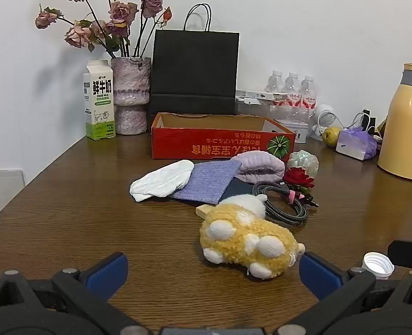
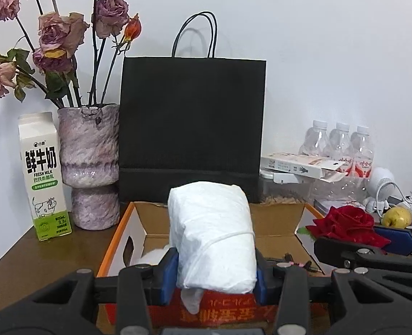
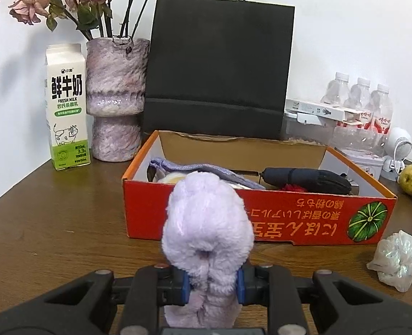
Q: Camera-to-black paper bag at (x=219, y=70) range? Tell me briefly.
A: Maybe 45.8 centimetres.
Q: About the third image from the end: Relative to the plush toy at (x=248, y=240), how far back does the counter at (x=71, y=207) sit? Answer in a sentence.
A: It's 12.4 centimetres deeper.
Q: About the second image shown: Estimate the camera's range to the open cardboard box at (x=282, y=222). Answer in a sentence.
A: I'd estimate 49.4 centimetres.
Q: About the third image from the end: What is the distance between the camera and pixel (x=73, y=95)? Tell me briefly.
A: 85.3 centimetres from the camera.
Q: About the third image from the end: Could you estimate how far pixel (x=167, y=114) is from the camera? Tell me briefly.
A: About 78.4 centimetres from the camera.
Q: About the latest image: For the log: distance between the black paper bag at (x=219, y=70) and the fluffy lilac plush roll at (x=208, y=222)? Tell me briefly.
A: approx 40.8 centimetres
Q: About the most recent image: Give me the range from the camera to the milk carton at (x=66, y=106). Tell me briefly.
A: About 42.9 centimetres from the camera.
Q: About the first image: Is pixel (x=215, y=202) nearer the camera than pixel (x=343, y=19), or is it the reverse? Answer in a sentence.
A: The closer one is pixel (x=215, y=202).
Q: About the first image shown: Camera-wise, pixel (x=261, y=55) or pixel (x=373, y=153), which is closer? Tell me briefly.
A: Should be pixel (x=373, y=153).
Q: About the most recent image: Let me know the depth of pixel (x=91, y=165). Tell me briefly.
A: Somewhere near 49.0 centimetres.
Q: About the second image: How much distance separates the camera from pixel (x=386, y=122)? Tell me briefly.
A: 58.5 centimetres or so.
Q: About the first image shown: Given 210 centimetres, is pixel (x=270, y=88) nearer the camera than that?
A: yes
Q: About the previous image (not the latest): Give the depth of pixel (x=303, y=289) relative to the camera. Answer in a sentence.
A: It's about 7.8 centimetres away.
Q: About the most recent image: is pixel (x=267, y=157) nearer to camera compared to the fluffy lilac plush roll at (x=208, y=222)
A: no
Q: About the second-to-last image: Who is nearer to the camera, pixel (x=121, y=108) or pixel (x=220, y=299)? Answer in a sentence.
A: It looks like pixel (x=220, y=299) is nearer.
